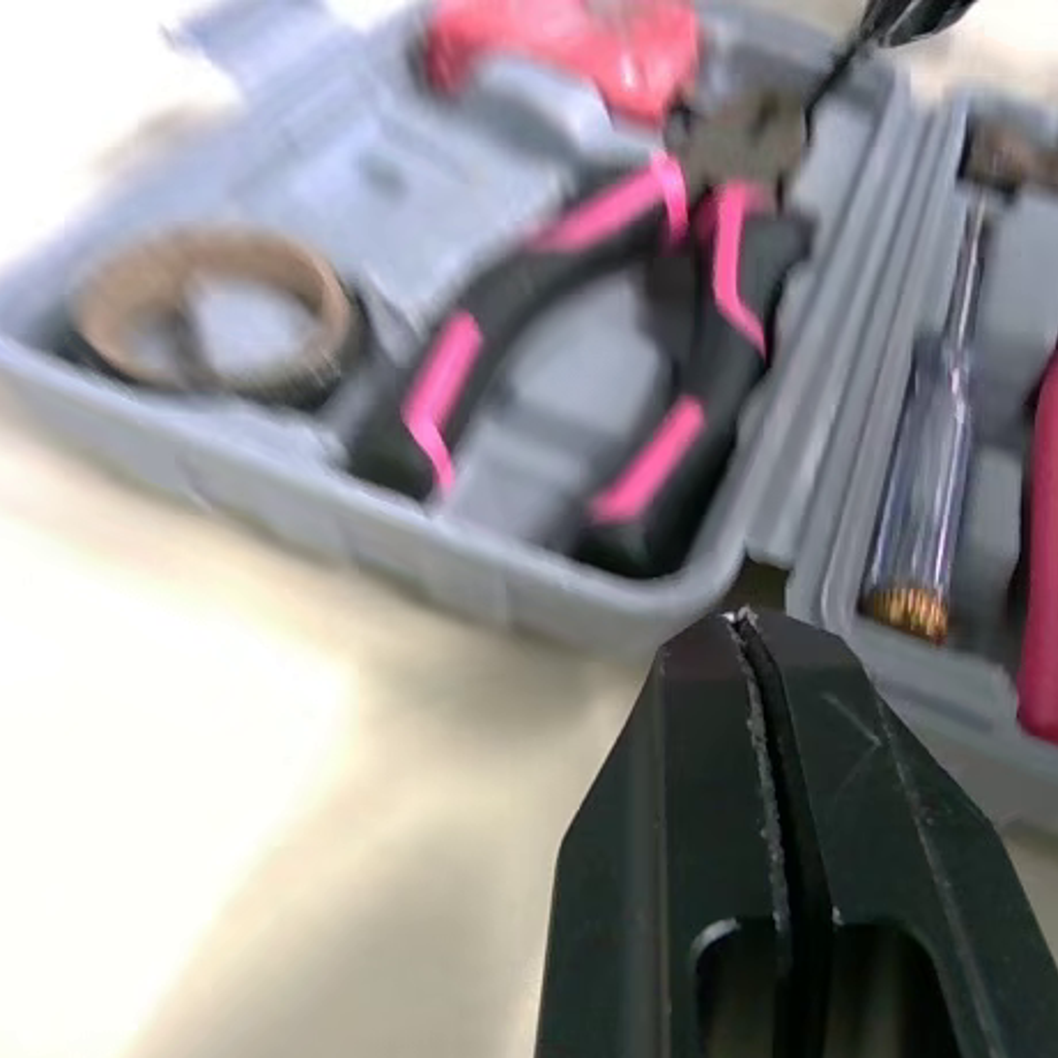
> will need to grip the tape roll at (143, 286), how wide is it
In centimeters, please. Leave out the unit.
4.4
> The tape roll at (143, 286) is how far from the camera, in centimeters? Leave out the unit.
14.3
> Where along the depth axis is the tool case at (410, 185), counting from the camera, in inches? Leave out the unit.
7.0
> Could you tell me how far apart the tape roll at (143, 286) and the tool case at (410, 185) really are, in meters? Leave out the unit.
0.057
